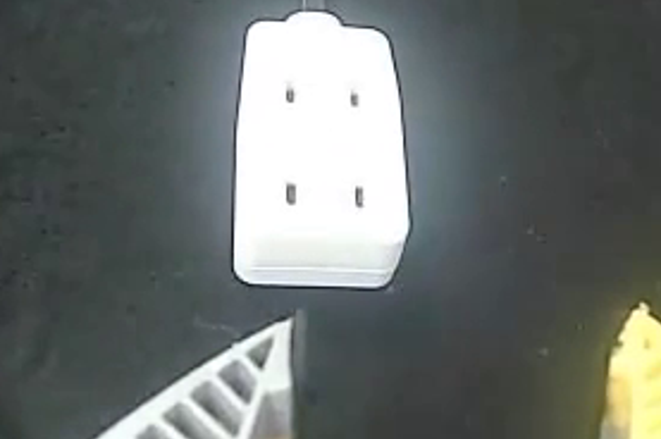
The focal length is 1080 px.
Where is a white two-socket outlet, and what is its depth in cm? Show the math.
Position in the image: (323, 184)
Opposite edges: (237, 150), (404, 150)
Apparent size = 404 - 237 = 167 px
True size ≈ 3.0 cm
Depth = focal length * true size / apparent size = 1080 * 3.0 / 167 = 19.4 cm
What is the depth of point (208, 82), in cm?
22.4
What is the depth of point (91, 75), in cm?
21.8
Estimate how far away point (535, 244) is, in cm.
22.6
